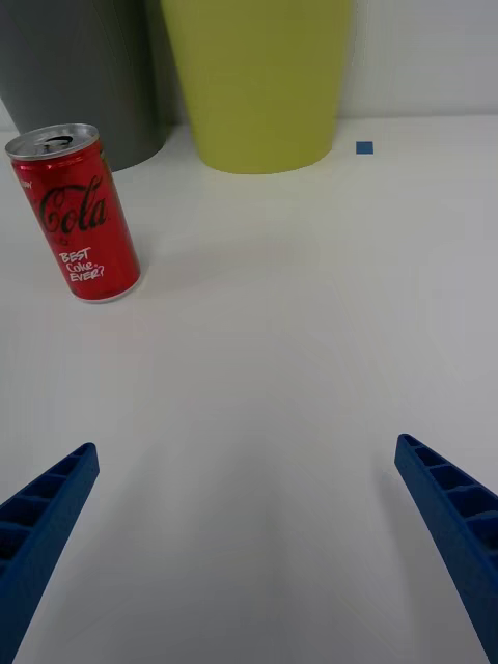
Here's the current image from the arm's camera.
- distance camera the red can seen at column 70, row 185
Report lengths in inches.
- About 8.8 in.
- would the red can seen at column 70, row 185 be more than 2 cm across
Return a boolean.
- True
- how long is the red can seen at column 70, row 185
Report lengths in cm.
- About 10.9 cm.
